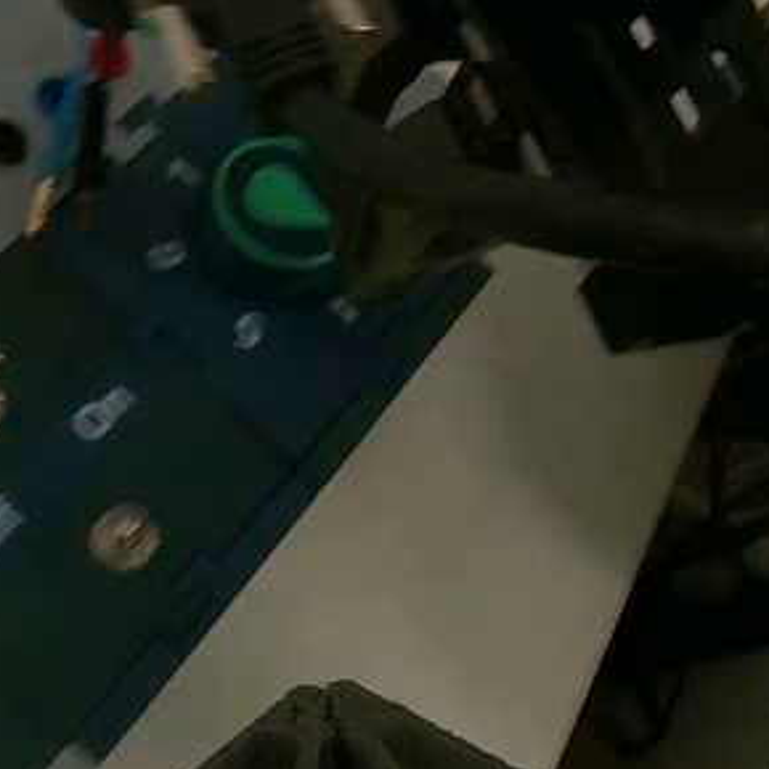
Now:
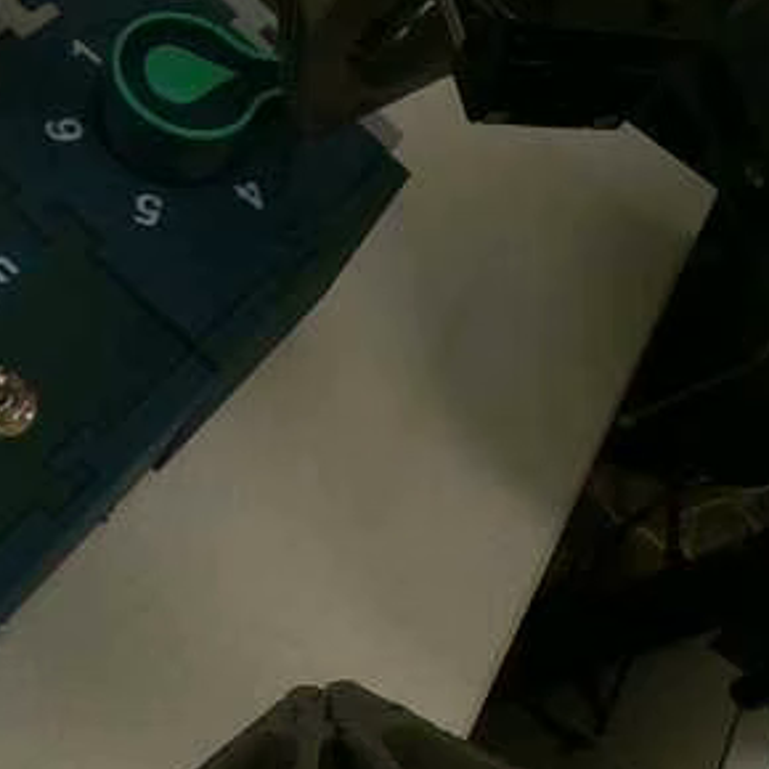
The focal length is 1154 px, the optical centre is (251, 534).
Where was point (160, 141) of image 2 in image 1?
[261, 271]
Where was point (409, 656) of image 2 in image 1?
[490, 717]
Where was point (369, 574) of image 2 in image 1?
[451, 639]
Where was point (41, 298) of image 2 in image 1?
[152, 429]
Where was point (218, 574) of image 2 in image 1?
[309, 648]
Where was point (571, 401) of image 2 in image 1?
[640, 455]
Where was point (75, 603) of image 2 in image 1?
[178, 684]
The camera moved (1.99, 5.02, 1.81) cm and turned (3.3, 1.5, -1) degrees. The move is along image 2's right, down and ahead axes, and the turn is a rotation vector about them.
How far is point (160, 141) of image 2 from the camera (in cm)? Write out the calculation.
Match in image 1: (261, 271)
Lens distortion: small
Corrected for the turn = (261, 271) rotated by (-3.3, -1.5, 1) degrees = (235, 340)
Shift in y = 340 - 141 = 199 px
Pixels from centre = 340 - 534 = -194 px
Depth = (focal length * move down - pixels from centre * move ahead) / shift = (1154 * 5.02 - (-194) * 1.81) / 199 = (5793.08 - (-351.14)) / 199 = 6144.22 / 199 = 30.9 cm
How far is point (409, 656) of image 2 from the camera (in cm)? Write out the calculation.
Match in image 1: (490, 717)
Lens distortion: small
Corrected for the turn = (490, 717) rotated by (-3.3, -1.5, 1) degrees = (457, 789)
Shift in y = 789 - 656 = 133 px
Pixels from centre = 789 - 534 = 255 px
Depth = (focal length * move down - pixels from centre * move ahead) / shift = (1154 * 5.02 - 255 * 1.81) / 133 = (5793.08 - 461.55) / 133 = 5331.53 / 133 = 40.1 cm
